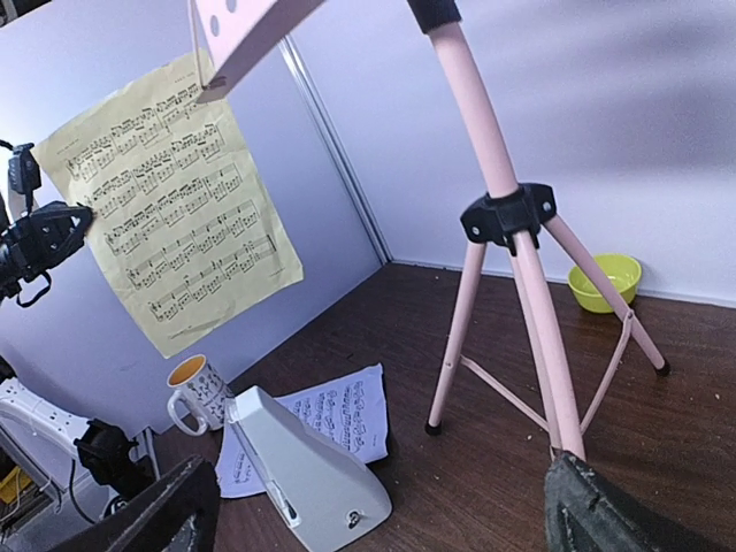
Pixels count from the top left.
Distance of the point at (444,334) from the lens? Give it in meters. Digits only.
0.634
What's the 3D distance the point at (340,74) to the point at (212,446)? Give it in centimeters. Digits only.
79.0
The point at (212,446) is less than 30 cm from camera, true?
no
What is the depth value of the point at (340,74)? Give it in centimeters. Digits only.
77.8
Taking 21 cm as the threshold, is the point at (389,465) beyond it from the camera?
yes
